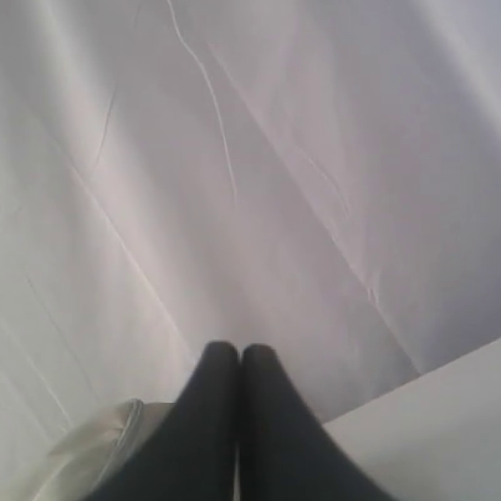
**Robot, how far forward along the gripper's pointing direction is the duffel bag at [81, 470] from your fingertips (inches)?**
9.0 inches.

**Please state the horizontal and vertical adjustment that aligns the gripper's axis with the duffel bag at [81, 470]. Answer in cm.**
Left by 10.2 centimetres / down by 22.2 centimetres.

